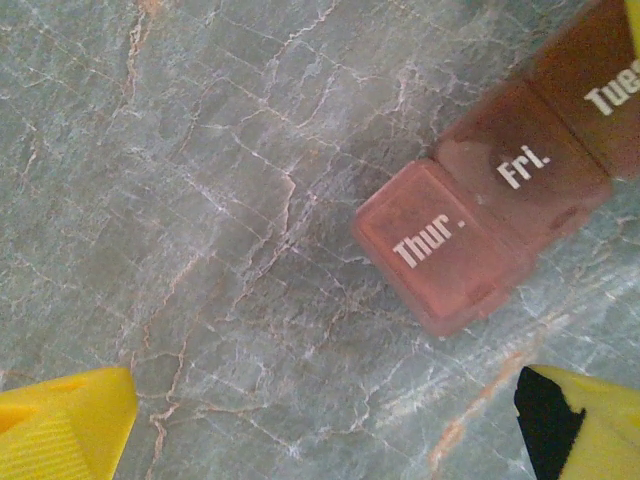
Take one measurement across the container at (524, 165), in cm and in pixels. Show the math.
True size ≈ 4.0 cm
Opposite edges: (473, 109), (579, 226)
Size in pixels = √((579 - 473)² + (226 - 109)²) = 158 px
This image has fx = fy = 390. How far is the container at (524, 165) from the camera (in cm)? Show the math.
Depth = focal length · true size / size in pixels = 390 · 4.0 / 158 = 9.9 cm
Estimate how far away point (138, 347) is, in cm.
14.5
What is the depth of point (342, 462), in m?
0.143
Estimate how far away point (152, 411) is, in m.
0.149
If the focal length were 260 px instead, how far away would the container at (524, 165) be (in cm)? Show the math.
Depth = focal length · true size / size in pixels = 260 · 4.0 / 158 = 6.6 cm
